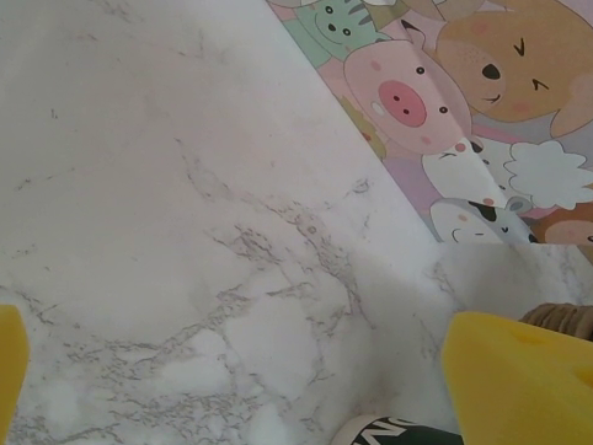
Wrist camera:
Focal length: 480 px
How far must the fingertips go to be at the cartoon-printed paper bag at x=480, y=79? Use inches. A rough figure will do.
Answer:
Around 6 inches, I'd say.
